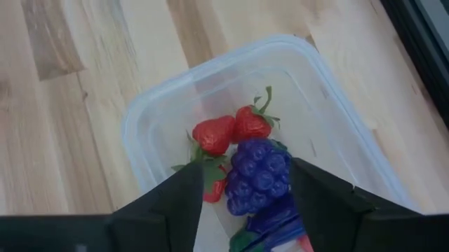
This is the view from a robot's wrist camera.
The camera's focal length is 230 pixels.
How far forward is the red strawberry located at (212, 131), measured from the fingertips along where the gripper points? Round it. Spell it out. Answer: six centimetres
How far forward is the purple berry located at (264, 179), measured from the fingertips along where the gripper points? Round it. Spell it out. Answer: three centimetres
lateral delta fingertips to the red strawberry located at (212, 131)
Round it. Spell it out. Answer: left by two centimetres
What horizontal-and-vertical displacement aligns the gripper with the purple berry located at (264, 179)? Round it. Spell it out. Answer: right by two centimetres / down by three centimetres
